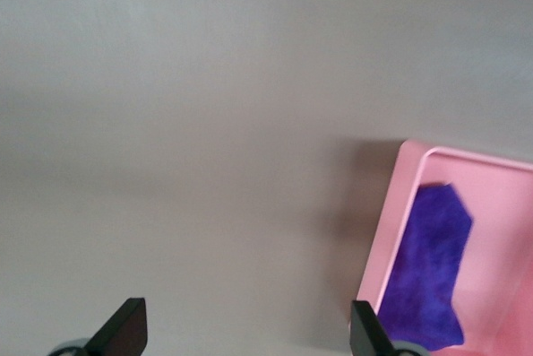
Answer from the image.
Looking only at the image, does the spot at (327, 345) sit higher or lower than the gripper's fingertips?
Lower.

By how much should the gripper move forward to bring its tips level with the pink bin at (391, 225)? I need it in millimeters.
Around 240 millimeters.

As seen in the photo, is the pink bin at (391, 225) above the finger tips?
Yes.

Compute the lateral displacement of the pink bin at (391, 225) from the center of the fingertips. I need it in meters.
0.150 meters right.

